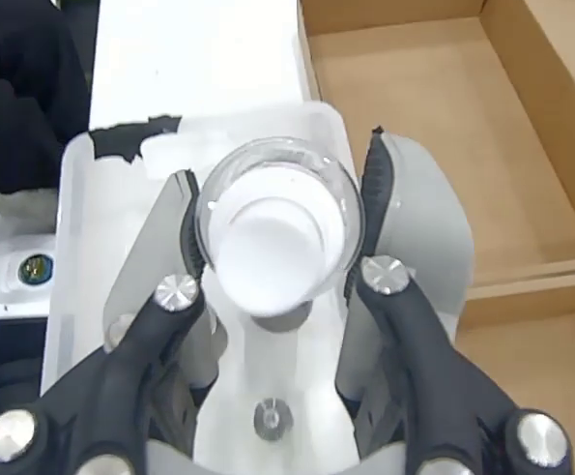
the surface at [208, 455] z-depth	13.1 in
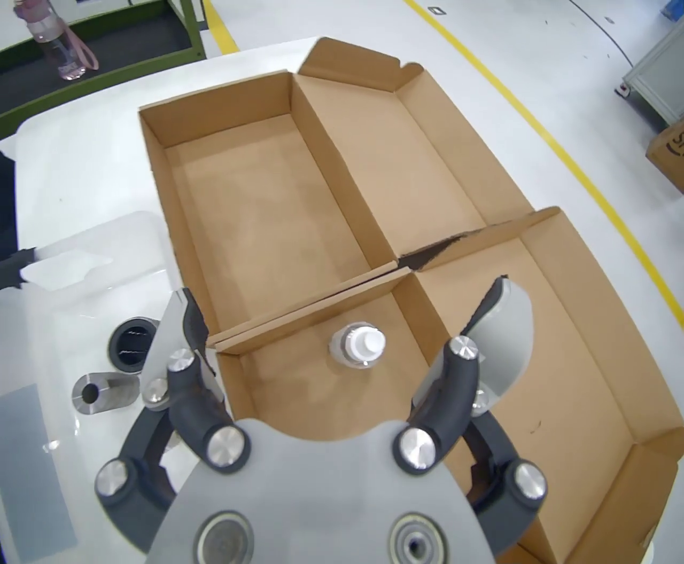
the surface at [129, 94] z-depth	15.7 in
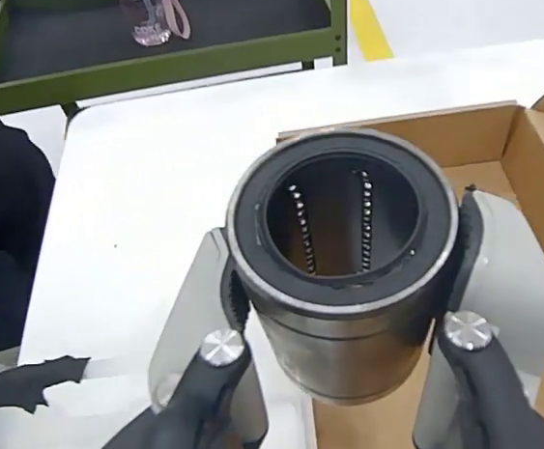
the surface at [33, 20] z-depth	40.4 in
